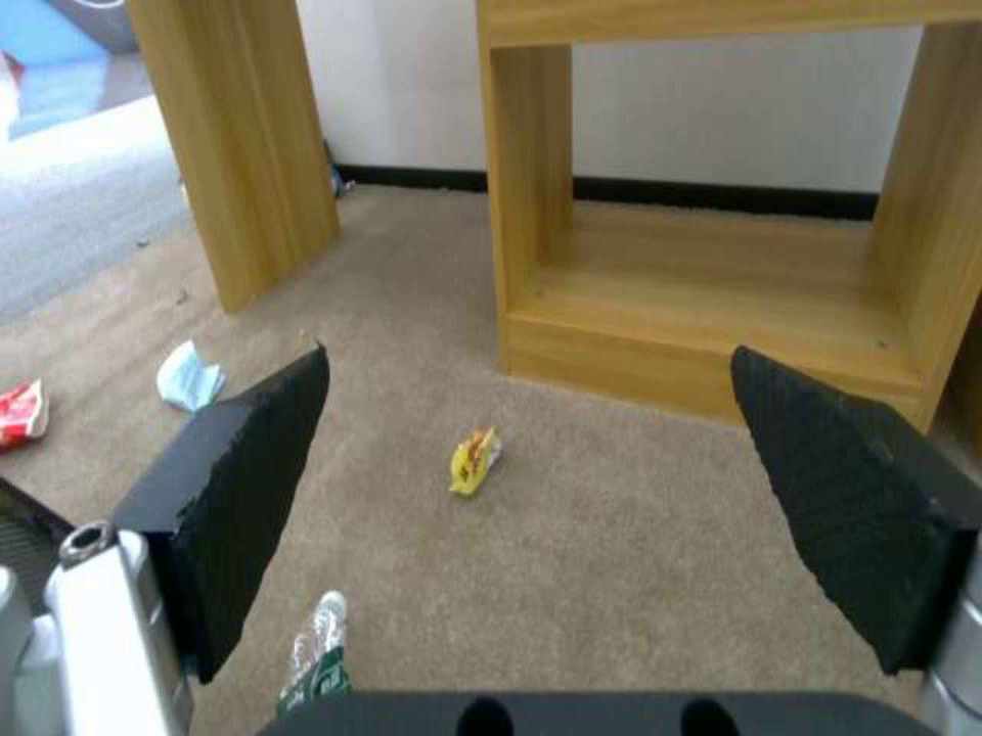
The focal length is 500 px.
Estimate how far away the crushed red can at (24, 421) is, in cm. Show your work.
Real span: about 10.3 cm
Edge pixels: (24, 383), (24, 443)
Apparent span = 443 - 383 = 60 px
Distance from the camera = focal length * real span / apparent span = 500 * 10.3 / 60 = 85.8 cm
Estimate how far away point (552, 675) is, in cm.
50.0
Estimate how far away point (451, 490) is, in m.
0.658
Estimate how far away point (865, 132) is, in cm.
105.2
